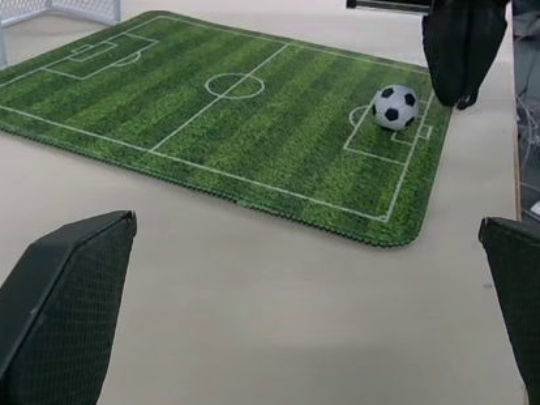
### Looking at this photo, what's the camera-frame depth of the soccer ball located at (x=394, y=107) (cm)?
approximately 24.3cm

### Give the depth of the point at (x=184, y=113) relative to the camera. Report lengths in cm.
approximately 25.7cm

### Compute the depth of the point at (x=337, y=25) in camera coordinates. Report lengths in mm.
approximately 404mm

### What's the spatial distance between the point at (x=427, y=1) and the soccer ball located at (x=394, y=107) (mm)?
approximately 70mm

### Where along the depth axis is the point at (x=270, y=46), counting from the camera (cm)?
approximately 34.8cm

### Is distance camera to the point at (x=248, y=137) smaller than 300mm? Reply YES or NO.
YES

